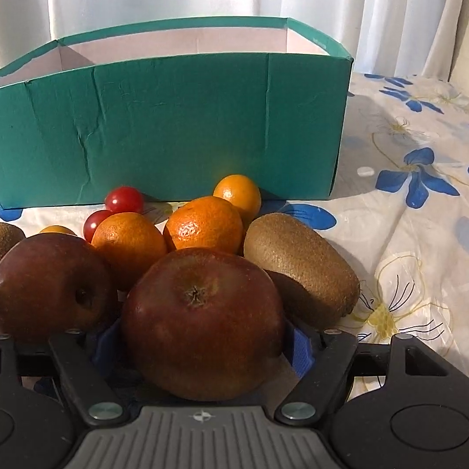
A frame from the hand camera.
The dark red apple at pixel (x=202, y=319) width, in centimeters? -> 5.8 cm wide.
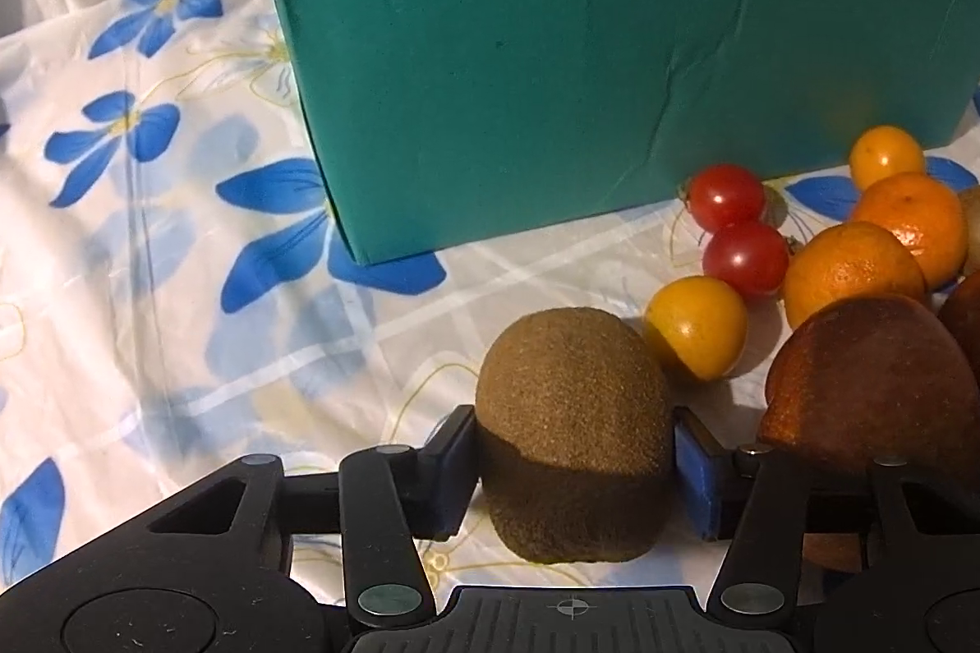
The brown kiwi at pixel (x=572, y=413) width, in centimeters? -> 4.1 cm wide.
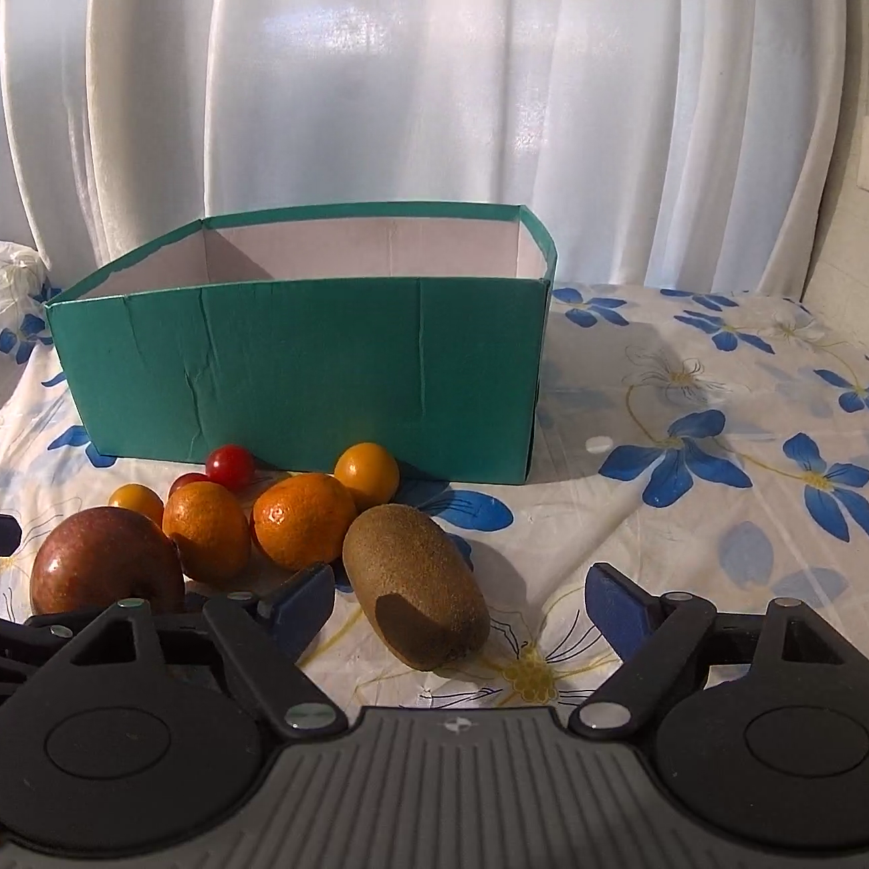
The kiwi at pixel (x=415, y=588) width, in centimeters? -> 4.1 cm wide.
